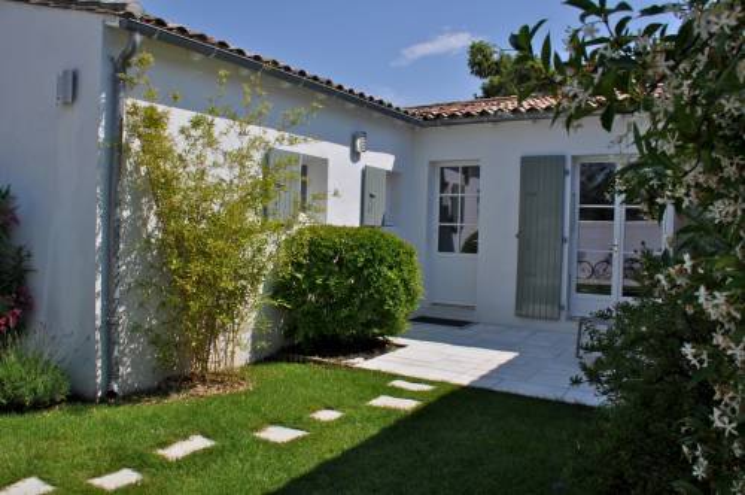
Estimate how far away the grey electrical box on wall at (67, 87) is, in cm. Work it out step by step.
Endpoints: (68, 68), (66, 105)
Physical span ≈ 33.1 cm
Span in pixels = √((68 - 66)² + (105 - 68)²) = 37 px
Focal length ≈ 610 px
Depth = focal length · physical span / span in pixels = 610 · 33.1 / 37 = 545.7 cm
